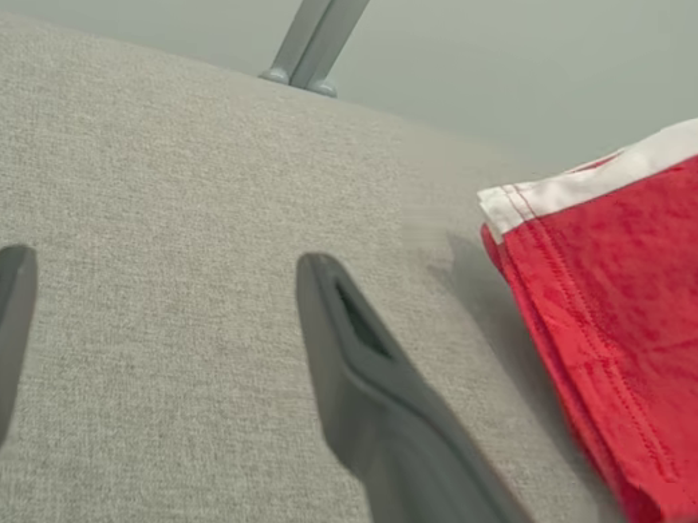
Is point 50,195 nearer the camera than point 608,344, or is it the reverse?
point 50,195
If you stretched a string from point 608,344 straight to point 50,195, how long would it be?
23.1 cm
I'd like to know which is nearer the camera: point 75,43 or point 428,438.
point 428,438
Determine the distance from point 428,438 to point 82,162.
23.5 cm
